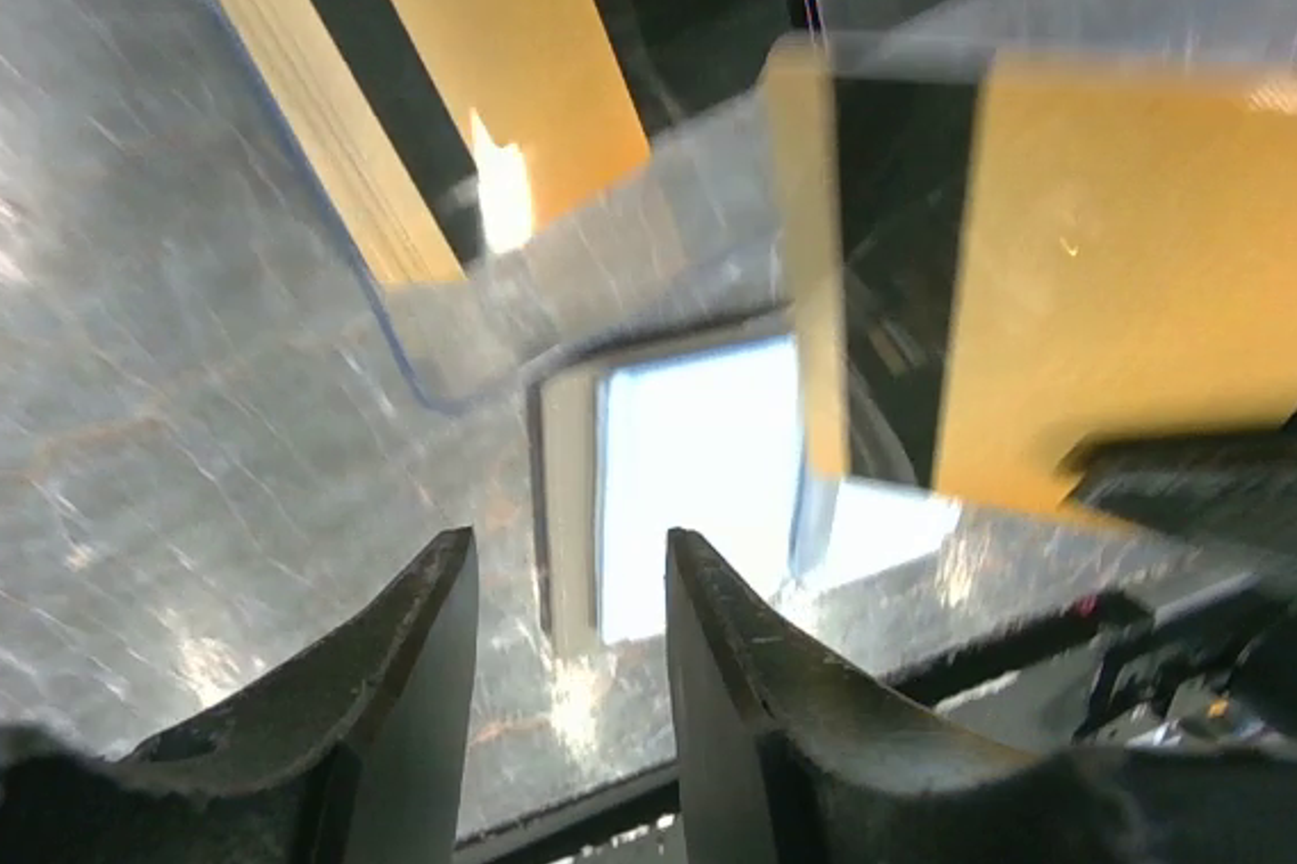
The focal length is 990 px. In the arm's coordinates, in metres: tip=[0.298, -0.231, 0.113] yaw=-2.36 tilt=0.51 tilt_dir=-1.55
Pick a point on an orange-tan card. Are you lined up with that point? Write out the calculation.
Orange-tan card: at (1177, 267)
Going straight down, the gripper lands at: (414, 304)
Offset right in the picture ≈ 0.047 m
Offset up in the picture ≈ 0.056 m
Picture right, in the arm's axes = (cos(yaw), sin(yaw)) = (cos(-2.36), sin(-2.36)) = (-0.710, -0.704)
Picture up, in the arm's axes = (-sin(yaw), cos(yaw)) = (0.704, -0.710)
Move = offset right × picture right + offset up × picture up = 0.047 × (-0.710, -0.704) + 0.056 × (0.704, -0.710) = (0.006, -0.073) m
New position = tip + move = (0.298, -0.231) + (0.006, -0.073) = (0.304, -0.304) m
Length of the move = √(0.006² + (-0.073)²) = 0.073 m
Lined up (within 0.02 m)? 0.073 ≥ 0.02, so no
